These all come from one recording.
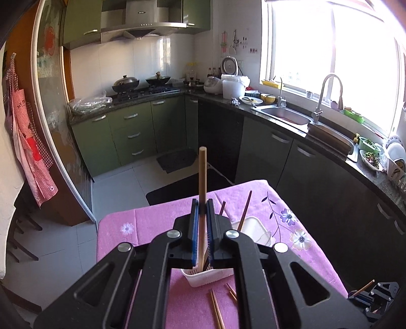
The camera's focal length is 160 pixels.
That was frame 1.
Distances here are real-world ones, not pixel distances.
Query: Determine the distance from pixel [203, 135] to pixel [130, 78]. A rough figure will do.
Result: Around 3 ft.
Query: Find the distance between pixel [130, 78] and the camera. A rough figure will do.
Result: Around 5 ft.
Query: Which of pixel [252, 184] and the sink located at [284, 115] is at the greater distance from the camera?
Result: The sink located at [284, 115].
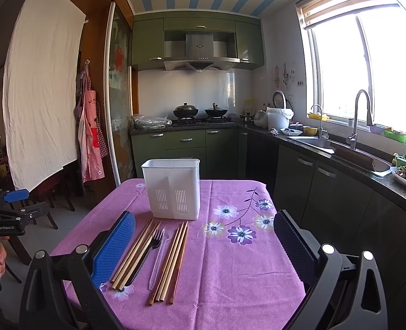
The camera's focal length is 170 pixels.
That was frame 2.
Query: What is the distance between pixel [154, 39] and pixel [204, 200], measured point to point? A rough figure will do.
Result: Around 7 ft.
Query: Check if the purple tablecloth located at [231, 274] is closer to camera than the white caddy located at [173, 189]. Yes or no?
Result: Yes.
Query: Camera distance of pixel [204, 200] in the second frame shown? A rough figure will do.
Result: Around 2 ft.
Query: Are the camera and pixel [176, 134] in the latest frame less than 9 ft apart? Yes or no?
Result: Yes.
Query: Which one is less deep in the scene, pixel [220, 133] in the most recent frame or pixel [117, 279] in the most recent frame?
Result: Pixel [117, 279] in the most recent frame.
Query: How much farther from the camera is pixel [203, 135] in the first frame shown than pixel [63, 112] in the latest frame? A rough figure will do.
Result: 2 ft.
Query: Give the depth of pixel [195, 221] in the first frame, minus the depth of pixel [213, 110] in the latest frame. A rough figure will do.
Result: -6 ft.
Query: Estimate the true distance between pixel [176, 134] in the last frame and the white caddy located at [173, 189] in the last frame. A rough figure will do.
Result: Around 5 ft.
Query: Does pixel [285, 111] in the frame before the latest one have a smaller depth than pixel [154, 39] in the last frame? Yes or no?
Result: Yes.
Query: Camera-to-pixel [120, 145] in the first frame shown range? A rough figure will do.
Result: Around 5 ft.
